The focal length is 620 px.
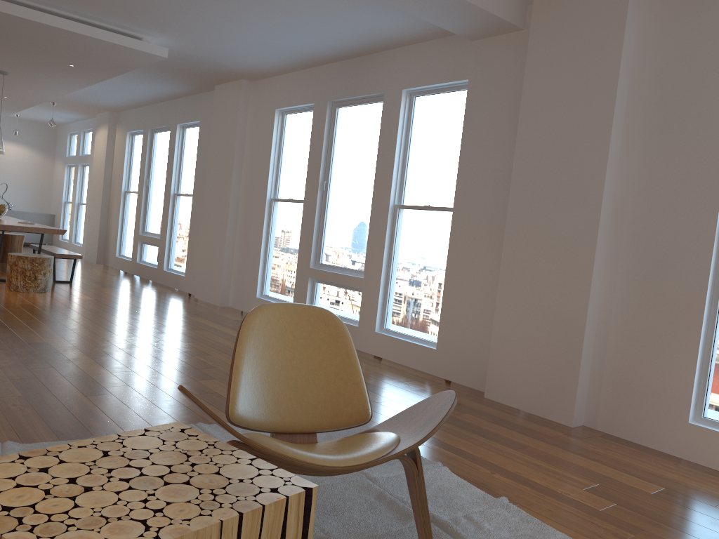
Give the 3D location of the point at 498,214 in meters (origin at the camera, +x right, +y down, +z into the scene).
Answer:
(1.01, -0.40, 4.54)

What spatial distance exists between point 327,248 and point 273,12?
2.27 metres

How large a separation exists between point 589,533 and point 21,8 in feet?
18.4

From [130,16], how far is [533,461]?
191 inches

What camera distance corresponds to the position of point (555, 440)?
3562mm

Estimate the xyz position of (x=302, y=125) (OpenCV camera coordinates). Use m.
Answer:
(-0.62, -1.56, 6.75)

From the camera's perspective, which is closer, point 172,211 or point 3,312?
point 3,312

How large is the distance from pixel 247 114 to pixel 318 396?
18.6 ft

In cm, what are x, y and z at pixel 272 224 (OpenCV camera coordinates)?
(-99, -50, 705)

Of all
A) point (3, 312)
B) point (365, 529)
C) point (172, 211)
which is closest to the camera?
point (365, 529)

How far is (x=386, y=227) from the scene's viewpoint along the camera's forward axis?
5.46 m

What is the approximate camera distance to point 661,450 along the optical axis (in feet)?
11.7

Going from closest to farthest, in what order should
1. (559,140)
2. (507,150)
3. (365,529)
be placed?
(365,529) < (559,140) < (507,150)

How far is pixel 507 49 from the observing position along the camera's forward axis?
14.9 feet

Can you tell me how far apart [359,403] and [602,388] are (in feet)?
6.98

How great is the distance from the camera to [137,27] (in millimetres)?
5725

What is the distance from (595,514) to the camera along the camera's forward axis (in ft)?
8.47

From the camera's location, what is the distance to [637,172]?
3765mm

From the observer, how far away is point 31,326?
5090 mm

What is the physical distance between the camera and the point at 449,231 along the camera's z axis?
16.4 feet

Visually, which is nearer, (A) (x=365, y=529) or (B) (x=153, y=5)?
(A) (x=365, y=529)

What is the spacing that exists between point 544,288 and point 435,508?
2030 millimetres
